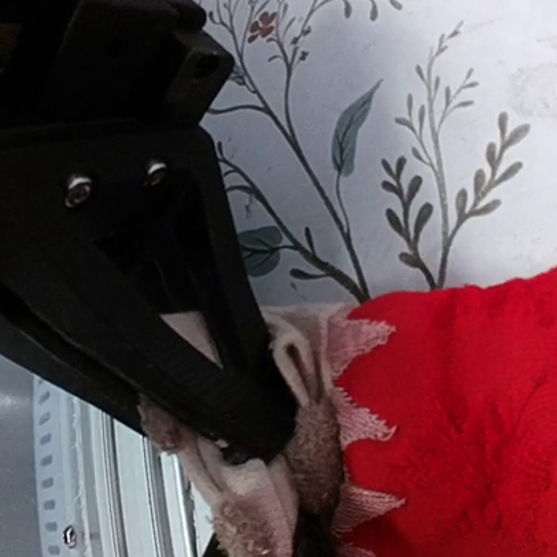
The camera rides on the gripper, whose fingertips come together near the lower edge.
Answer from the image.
Image vertical correction to aim the jaws at the socks at pixel x=537, y=445 = Up
the socks at pixel x=537, y=445 L/R of the fingertips = Right
